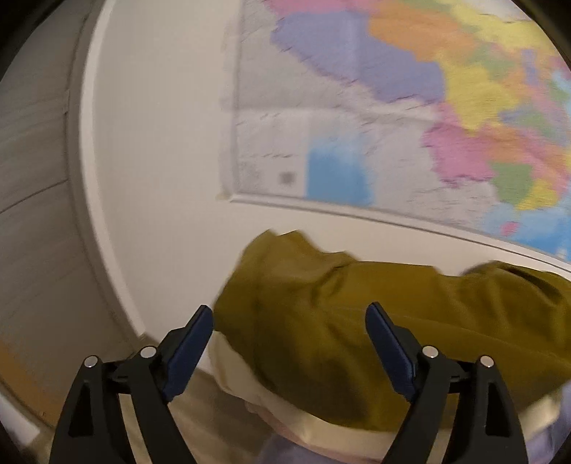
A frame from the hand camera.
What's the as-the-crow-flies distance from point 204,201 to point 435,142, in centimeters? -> 43 centimeters
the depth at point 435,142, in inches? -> 10 inches
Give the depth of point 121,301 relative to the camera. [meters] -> 0.82 meters
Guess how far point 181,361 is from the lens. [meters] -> 0.07 meters
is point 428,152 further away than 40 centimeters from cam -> No
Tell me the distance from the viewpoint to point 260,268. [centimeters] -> 22 centimeters
